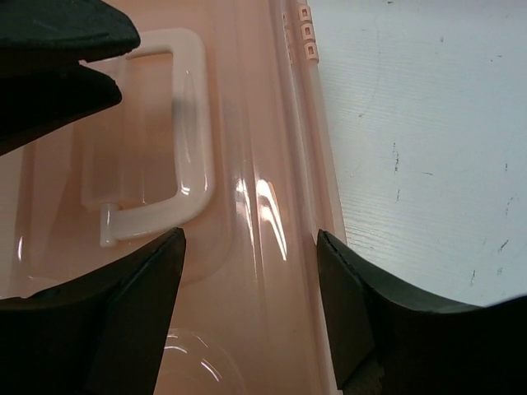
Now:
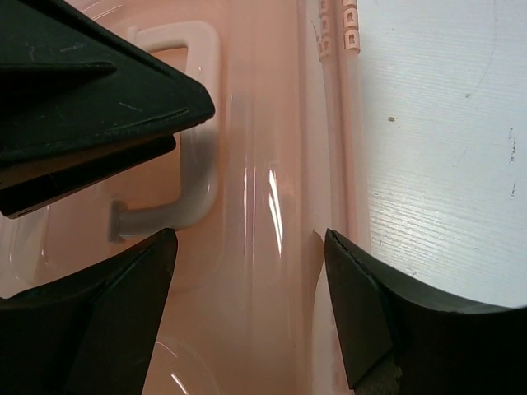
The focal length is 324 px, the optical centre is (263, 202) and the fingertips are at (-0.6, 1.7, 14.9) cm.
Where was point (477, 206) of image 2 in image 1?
[370, 211]
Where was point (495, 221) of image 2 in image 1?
[385, 223]
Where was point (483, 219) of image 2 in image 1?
[376, 221]
